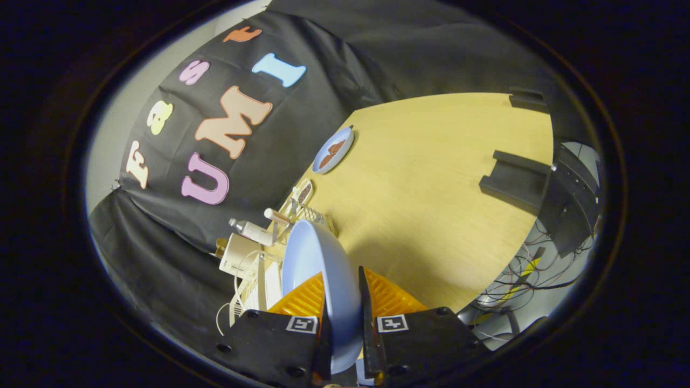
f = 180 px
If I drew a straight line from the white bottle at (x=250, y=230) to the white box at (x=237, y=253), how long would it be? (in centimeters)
12.7

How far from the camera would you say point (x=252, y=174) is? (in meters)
0.838

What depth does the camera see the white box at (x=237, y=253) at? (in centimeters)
54.1

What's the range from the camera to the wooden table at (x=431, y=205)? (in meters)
0.222

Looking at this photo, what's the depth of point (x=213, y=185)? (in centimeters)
78.0

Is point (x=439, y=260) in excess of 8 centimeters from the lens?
Yep

